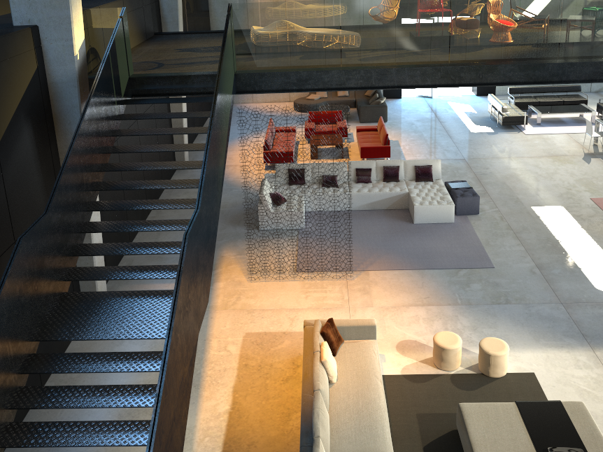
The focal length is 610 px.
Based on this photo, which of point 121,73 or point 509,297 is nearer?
point 121,73

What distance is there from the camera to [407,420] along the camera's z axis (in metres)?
8.28

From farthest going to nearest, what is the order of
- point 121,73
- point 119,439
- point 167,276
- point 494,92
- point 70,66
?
point 494,92, point 121,73, point 70,66, point 167,276, point 119,439

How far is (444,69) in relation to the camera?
31.7 feet

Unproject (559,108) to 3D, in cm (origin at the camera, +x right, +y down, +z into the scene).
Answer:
(825, -372, 1923)

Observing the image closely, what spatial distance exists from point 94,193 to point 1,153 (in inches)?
50.7

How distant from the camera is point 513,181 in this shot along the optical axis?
1506 centimetres

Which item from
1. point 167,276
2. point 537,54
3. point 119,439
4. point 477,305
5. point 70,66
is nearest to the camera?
point 119,439

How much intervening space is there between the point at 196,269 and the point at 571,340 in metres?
5.97

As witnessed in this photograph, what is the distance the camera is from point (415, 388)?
28.8ft

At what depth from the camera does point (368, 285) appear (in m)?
11.1

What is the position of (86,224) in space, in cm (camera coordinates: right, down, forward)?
(-282, -2, 817)

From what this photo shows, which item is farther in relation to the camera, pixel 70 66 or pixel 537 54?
pixel 537 54

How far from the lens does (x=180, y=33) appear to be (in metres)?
14.3

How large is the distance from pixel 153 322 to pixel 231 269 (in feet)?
15.8

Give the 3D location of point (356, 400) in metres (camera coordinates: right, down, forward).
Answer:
(0.68, 2.12, 8.07)

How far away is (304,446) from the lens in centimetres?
719

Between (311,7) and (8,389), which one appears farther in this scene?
(311,7)

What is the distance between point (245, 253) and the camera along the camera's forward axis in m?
12.4

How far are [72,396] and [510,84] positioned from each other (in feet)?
24.9

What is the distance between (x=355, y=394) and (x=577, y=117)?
15103 millimetres

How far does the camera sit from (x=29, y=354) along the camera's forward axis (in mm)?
6747

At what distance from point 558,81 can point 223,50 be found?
5410 millimetres
